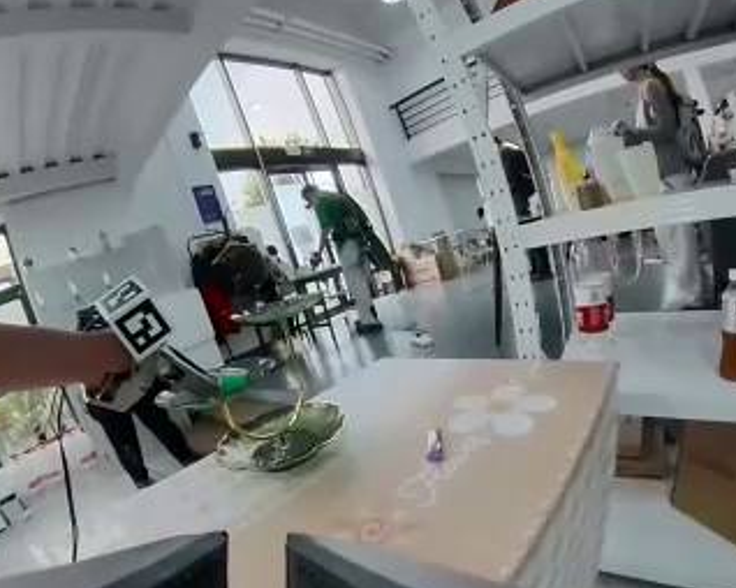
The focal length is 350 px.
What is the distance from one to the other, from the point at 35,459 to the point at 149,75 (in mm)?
3222

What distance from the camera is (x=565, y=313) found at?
1.264 metres

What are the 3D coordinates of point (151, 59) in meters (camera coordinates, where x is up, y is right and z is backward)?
(1.701, -1.328, -1.950)

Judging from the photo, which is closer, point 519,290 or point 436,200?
point 519,290

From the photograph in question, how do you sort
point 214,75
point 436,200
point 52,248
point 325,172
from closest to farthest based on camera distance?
point 52,248, point 214,75, point 325,172, point 436,200

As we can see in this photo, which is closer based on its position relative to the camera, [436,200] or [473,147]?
[473,147]

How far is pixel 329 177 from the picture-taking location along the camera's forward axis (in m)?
5.686

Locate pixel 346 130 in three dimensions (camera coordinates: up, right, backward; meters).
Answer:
(2.939, -0.290, -6.305)

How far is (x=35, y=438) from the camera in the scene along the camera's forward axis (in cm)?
205.2

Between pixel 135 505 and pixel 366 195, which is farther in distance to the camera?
pixel 366 195

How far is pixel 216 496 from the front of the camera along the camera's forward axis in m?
0.469

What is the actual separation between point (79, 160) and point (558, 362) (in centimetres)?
400.6

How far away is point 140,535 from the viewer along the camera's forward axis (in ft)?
1.237

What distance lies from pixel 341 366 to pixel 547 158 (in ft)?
6.943

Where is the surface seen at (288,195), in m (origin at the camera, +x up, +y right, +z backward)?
(1.419, -1.074, -4.918)

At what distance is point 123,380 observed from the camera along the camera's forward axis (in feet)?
1.156

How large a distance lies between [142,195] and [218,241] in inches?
38.54

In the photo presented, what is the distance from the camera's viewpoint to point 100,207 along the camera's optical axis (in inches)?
110.84

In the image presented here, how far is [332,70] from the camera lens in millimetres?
6315

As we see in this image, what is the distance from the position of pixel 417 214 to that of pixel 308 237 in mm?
2591

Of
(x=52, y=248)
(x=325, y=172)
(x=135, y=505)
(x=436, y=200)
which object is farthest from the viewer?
(x=436, y=200)

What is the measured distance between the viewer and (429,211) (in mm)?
7069

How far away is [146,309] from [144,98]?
2864 millimetres
